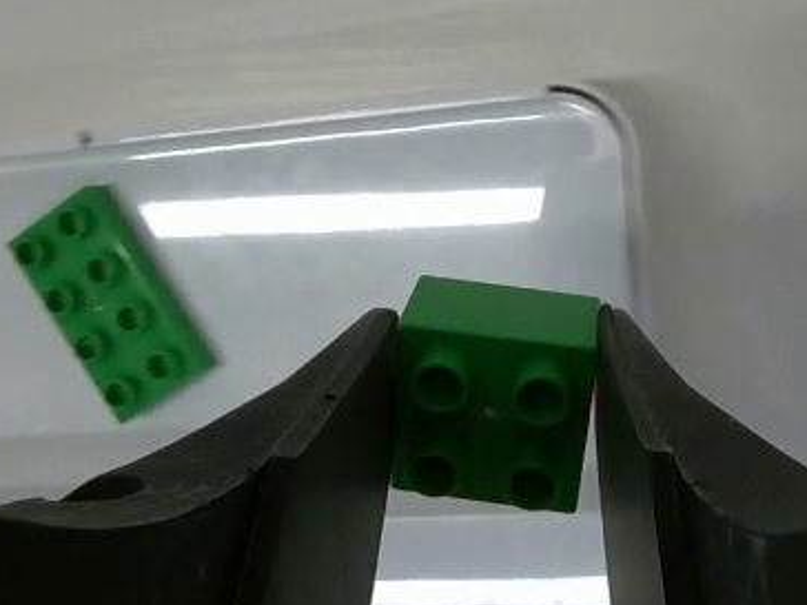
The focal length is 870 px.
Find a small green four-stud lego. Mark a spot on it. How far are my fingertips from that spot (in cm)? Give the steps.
Where the fingertips would meet: at (495, 331), depth ≈ 14.9 cm
Small green four-stud lego: at (502, 393), depth ≈ 13.2 cm
Ahead = object depth − fingertip depth = 13.2 − 14.9 = -1.7 cm
Right of the fingertips ≈ 0.2 cm
Down from the fingertips ≈ 0.7 cm
Straight-line distance = √(ahead² + right² + down²) = √((-1.7)² + 0.2² + 0.7²) = 1.8 cm
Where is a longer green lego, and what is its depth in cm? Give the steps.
Location: (111, 304)
Edges: (53, 206), (172, 393)
Size in pixels = √((172 − 53)² + (393 − 206)²) = 222 px
True size ≈ 6.3 cm
Depth = focal length × true size / size in pixels = 870 × 6.3 / 222 = 24.7 cm
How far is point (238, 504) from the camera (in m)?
0.070
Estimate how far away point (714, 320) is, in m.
0.240
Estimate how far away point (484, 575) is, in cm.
25.0
